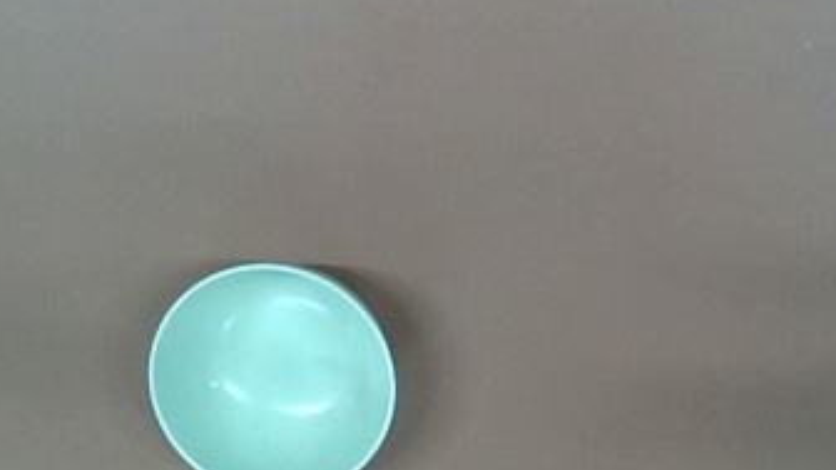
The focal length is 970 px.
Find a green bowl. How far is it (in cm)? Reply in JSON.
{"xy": [269, 371], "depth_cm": 56.9}
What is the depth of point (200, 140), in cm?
55.1
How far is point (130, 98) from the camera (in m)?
0.548
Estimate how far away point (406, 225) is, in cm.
55.6
